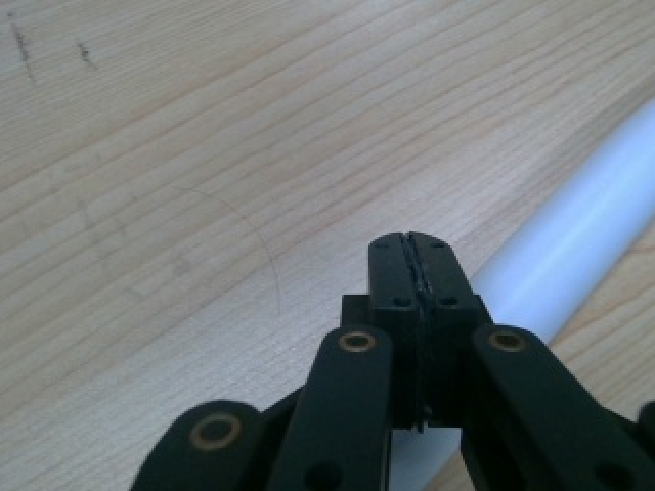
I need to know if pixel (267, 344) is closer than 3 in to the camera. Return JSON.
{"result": false}
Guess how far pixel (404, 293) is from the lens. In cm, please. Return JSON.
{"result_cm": 8.1}
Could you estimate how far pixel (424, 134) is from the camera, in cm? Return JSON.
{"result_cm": 15.0}
